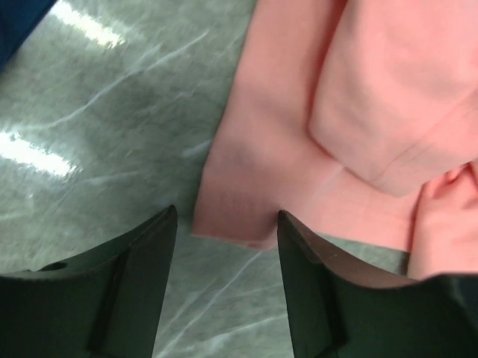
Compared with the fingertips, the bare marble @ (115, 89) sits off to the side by 47 mm to the left.
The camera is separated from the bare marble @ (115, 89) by 125 mm.
